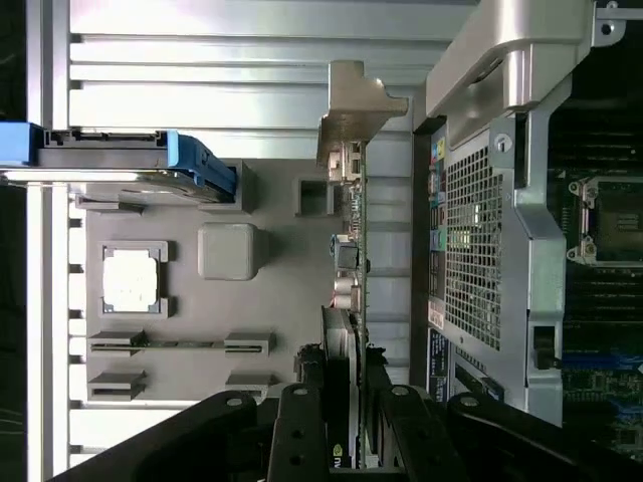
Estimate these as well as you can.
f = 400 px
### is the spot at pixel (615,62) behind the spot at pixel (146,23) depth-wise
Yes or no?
No.

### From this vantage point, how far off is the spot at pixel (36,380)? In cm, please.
34.5cm.

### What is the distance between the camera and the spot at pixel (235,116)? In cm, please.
34.3cm.

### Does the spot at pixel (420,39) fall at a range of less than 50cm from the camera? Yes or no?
Yes.

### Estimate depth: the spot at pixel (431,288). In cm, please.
32.2cm.

